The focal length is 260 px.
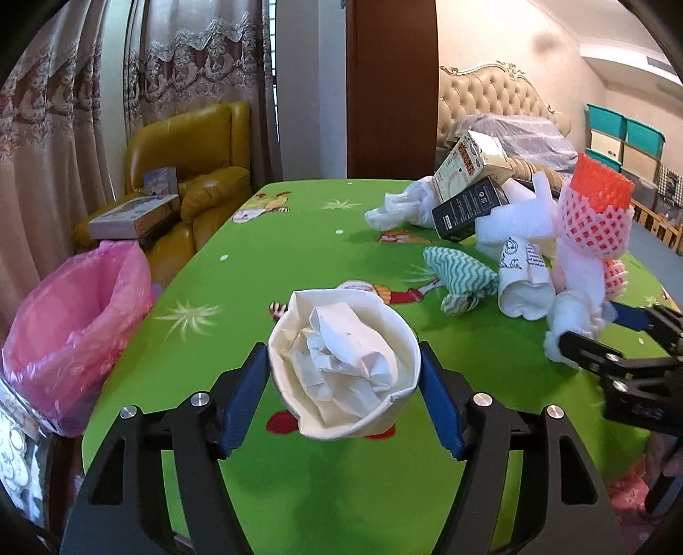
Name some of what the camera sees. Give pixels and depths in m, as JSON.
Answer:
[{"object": "paper cup", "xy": [342, 367], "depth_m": 0.107}, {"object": "desk", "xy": [342, 491], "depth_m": 0.103}]

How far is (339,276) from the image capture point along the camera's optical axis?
0.827 ft

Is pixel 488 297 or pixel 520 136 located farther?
pixel 520 136

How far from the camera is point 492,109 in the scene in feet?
5.21

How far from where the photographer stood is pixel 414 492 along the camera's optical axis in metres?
0.10

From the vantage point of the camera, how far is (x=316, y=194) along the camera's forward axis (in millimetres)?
463

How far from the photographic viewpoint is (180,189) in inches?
44.16

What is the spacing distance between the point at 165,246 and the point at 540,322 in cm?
105.4

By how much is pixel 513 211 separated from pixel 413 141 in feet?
2.01

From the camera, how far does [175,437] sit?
5.3 centimetres

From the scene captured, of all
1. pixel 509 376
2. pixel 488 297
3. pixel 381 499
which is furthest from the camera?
pixel 488 297

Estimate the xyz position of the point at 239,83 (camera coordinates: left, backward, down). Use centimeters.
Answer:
(66.0, -121.5, -124.8)

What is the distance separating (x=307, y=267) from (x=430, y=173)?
2.227 feet

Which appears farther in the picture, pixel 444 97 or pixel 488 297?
pixel 444 97

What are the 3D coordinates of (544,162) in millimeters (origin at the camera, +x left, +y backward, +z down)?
(-1441, -1347, -867)

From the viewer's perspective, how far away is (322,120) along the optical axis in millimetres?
1298

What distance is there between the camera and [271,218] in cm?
37.8

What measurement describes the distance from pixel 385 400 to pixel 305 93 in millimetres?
1576
